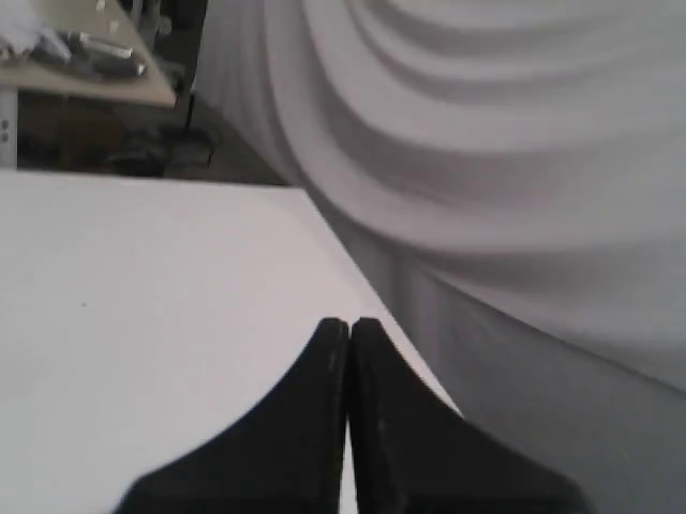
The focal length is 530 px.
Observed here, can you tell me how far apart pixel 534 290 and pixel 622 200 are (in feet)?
0.676

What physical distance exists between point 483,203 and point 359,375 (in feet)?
3.016

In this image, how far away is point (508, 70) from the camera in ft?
2.997

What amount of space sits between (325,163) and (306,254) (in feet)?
1.416

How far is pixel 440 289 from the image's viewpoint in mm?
1055

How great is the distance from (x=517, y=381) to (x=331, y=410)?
38.03 inches

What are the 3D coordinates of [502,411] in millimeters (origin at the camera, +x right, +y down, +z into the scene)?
(295, 325, 981)

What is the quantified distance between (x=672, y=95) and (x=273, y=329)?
657mm

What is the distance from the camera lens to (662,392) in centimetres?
80.2

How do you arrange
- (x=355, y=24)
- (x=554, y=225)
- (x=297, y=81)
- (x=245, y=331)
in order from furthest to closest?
(x=297, y=81)
(x=355, y=24)
(x=554, y=225)
(x=245, y=331)

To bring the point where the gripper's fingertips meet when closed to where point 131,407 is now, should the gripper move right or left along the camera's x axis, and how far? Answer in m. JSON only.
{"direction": "left", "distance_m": 0.212}

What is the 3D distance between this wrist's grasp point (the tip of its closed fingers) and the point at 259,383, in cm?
51.3

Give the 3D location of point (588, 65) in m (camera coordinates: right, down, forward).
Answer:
(0.385, -0.266, 0.832)

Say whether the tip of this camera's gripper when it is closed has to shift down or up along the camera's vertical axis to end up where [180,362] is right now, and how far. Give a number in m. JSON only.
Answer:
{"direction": "down", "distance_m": 0.109}

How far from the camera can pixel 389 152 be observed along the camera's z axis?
110.0 cm

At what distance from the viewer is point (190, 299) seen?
2.232 ft

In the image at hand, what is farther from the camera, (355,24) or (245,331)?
(355,24)

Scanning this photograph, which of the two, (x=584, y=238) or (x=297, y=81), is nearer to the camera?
(x=584, y=238)

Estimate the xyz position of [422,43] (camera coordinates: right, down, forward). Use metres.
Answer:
(0.154, -0.369, 1.014)

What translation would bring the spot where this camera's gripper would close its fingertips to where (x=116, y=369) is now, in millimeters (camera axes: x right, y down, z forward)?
(-240, 108, 442)

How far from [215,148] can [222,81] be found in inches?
43.32

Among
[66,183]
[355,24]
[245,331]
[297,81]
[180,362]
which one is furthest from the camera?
[297,81]

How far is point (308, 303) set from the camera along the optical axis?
0.751 m

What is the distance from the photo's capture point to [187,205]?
0.850 metres

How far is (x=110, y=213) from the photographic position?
0.770 metres

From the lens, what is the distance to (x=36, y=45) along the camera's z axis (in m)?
1.294

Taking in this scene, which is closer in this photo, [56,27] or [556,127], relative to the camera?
[556,127]
